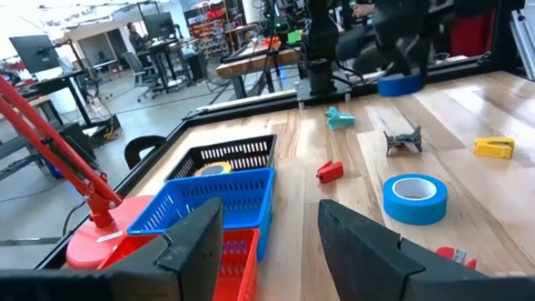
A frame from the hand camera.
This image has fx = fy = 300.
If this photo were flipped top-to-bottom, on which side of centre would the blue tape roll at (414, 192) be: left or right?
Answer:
Right
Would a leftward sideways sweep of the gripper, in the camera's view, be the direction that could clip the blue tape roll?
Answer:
No
